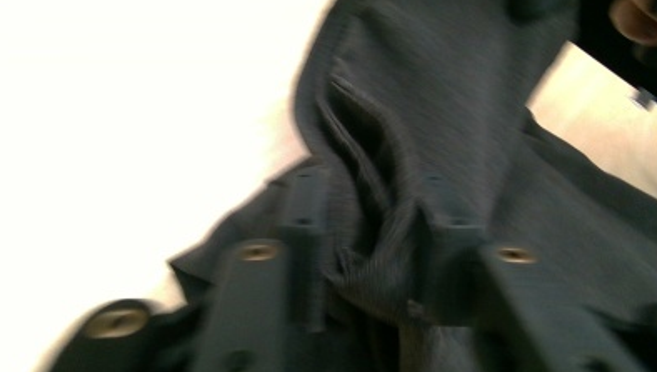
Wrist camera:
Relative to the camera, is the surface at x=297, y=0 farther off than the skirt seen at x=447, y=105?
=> Yes
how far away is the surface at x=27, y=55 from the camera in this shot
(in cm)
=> It's about 20 centimeters away.
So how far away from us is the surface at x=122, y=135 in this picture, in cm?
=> Its depth is about 20 centimeters.
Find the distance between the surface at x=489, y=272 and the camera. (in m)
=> Its depth is about 0.07 meters.
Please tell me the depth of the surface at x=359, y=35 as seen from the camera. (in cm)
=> Depth: 16 centimeters.
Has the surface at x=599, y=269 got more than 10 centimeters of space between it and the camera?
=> Yes
